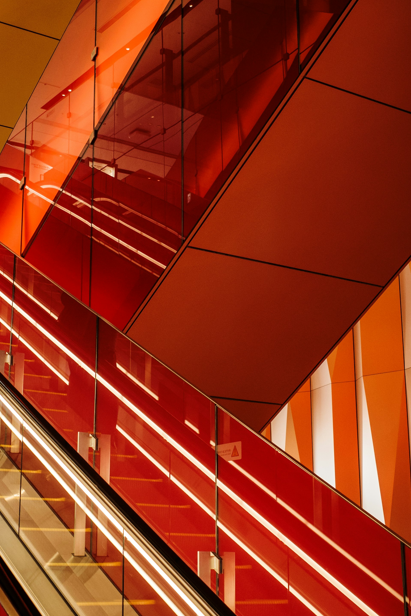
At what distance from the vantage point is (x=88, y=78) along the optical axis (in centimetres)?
998

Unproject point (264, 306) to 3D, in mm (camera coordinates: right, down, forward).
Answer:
(491, -11, 7591)

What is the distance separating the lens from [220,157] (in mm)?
6923

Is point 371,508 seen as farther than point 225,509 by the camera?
Yes

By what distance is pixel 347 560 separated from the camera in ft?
15.4

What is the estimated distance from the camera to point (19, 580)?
4461 mm

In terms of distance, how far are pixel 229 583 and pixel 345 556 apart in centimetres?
70

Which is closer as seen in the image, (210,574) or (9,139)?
(210,574)

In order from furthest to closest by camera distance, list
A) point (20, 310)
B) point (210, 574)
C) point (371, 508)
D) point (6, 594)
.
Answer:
1. point (371, 508)
2. point (20, 310)
3. point (210, 574)
4. point (6, 594)

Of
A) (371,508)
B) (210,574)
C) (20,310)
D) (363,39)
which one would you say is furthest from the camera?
(371,508)

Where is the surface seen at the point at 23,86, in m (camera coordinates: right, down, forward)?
(-2.20, -2.68, 10.79)

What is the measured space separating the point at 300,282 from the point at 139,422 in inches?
90.8

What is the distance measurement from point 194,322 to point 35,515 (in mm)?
2710

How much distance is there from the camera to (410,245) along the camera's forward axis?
24.8 feet

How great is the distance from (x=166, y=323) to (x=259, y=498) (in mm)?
2778

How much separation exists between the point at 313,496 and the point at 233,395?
351cm

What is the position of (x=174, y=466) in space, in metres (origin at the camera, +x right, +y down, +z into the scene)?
(-0.19, 0.97, 5.50)

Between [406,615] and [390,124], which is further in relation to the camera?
[390,124]

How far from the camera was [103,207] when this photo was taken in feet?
30.4

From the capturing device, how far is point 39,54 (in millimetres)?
10539

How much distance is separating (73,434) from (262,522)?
1706 millimetres

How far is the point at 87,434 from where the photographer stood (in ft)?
19.9

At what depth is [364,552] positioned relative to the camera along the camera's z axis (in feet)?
15.0
